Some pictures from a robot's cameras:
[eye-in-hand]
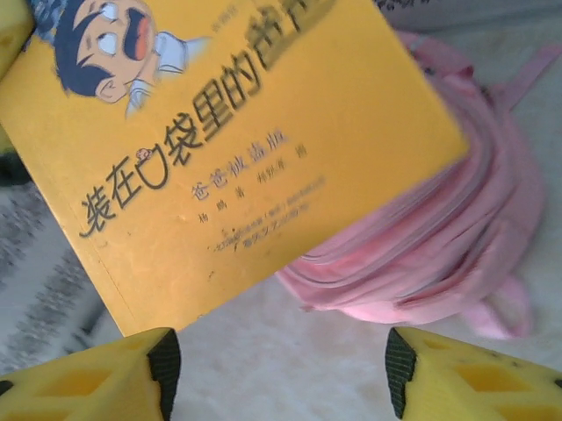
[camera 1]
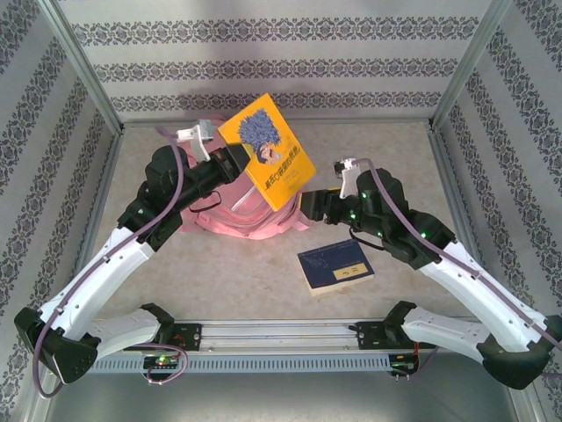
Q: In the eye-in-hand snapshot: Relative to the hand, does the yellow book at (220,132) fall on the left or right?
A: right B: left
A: B
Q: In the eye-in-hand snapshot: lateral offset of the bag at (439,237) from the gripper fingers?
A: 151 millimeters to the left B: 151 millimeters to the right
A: B
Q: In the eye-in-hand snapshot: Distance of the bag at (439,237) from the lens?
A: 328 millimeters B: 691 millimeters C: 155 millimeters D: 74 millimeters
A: A
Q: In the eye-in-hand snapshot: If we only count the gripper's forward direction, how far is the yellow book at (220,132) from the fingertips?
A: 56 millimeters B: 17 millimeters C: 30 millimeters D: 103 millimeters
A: A
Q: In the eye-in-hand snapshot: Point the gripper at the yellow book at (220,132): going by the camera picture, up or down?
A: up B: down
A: A
